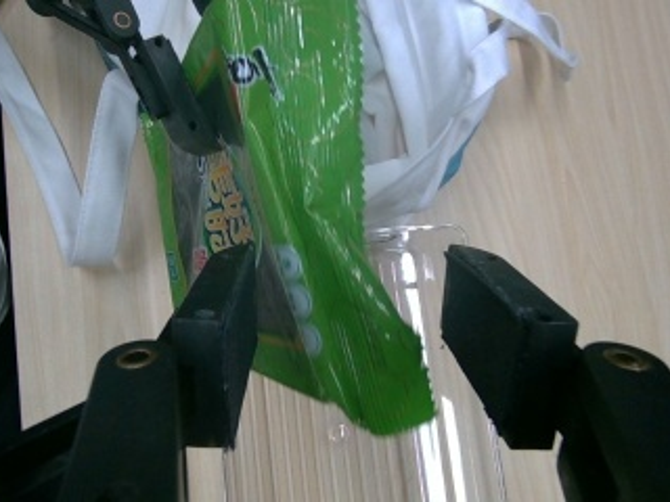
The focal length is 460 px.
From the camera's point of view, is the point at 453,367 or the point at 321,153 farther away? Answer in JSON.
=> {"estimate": "point at 453,367"}
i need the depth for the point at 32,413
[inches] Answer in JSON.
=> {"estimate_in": 11.2}
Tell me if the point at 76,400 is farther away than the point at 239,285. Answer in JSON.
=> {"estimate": true}
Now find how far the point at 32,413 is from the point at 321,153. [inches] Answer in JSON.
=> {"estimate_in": 11.3}
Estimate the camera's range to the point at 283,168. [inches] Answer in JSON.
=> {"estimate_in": 4.6}
